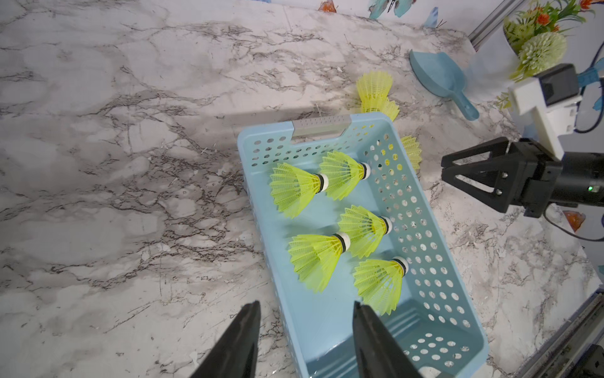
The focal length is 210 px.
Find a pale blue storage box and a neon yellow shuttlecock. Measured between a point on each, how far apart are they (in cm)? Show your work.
Pale blue storage box: at (435, 327), depth: about 27.9 cm
Neon yellow shuttlecock: at (315, 251), depth: about 24.1 cm
Gap across the image: about 19.0 cm
Depth gap = 27.9 - 24.1 = 3.8 cm
Total distance = sqrt(gap across the image^2 + depth gap^2) = sqrt(19.0^2 + 3.8^2) = 19.4 cm
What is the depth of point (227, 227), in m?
0.26
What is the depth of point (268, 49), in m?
0.37
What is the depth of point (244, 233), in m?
0.27
